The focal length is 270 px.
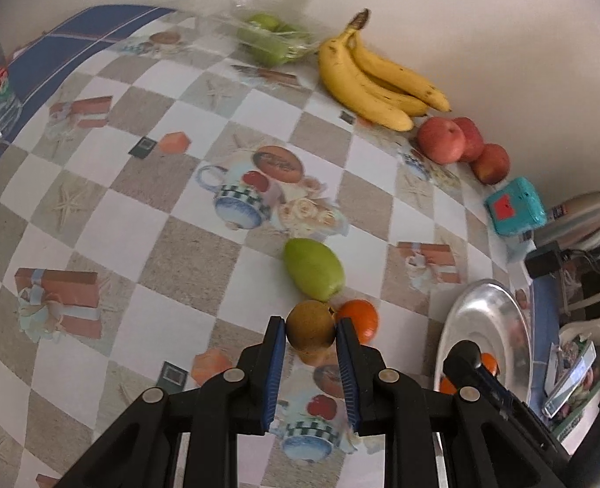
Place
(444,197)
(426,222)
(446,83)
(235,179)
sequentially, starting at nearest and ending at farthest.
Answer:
(235,179)
(426,222)
(444,197)
(446,83)

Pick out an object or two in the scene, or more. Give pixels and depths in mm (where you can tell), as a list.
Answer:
- steel flask (583, 220)
- small round brown fruit (310, 329): 118 mm

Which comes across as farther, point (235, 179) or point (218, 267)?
point (235, 179)

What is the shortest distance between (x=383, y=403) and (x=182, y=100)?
306mm

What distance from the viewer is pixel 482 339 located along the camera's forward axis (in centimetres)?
27.1

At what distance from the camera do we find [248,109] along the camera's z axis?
26.5 cm

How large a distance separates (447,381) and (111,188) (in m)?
0.360

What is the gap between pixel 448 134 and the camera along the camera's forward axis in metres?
0.314

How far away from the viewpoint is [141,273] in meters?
0.176

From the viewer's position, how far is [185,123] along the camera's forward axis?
0.767 feet

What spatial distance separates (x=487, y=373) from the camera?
0.144 metres

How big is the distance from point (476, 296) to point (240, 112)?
340mm

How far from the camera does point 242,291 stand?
0.199 meters

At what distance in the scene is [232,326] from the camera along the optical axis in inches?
7.36

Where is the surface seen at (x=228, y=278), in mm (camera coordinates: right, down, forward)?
(-54, 26, 199)

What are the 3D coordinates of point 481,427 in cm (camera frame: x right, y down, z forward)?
(5.3, 5.3, 5.1)

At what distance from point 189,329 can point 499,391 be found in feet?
0.742

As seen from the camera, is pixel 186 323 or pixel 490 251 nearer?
pixel 186 323
